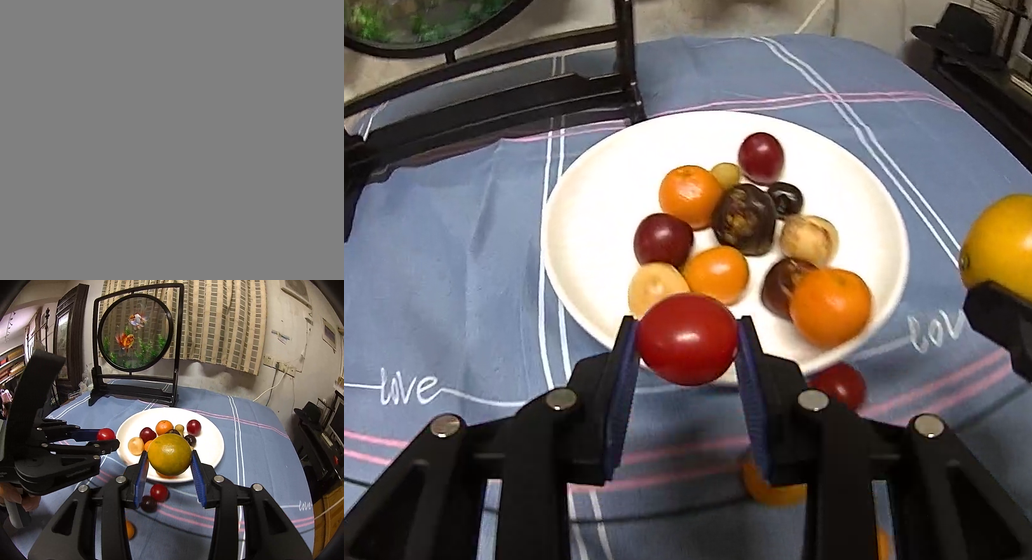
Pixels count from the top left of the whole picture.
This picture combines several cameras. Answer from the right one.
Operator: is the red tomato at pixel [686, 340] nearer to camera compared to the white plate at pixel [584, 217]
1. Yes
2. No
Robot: 1
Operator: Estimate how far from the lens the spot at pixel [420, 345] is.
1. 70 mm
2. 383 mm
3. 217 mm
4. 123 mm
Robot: 3
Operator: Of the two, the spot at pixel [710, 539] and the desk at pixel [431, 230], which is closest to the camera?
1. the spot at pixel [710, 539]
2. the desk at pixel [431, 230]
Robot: 1
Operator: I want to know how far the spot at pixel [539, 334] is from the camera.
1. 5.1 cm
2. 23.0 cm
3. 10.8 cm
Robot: 2
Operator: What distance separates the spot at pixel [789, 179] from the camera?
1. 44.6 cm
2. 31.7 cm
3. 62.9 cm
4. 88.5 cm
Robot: 2
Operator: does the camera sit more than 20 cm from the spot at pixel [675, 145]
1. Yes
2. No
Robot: 1
